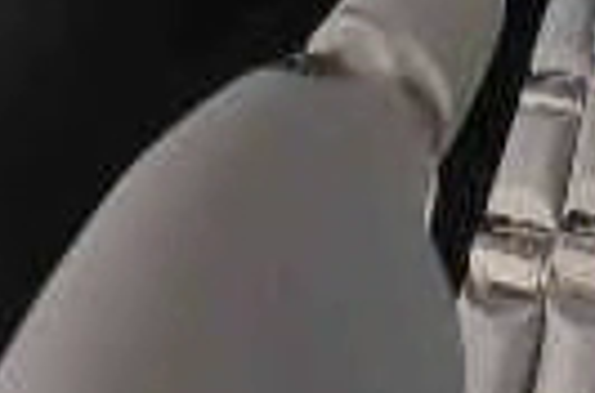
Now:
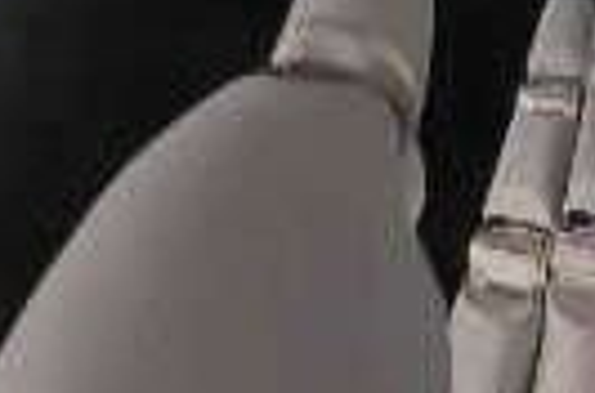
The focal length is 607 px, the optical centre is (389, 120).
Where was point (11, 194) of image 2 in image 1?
out of view
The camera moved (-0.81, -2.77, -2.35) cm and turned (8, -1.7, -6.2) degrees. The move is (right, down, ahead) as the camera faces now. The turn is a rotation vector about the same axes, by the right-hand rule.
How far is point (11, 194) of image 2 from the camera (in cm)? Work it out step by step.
Match in image 1: out of view, so can't triangulate
Estimated depth ≈ 99.1 cm
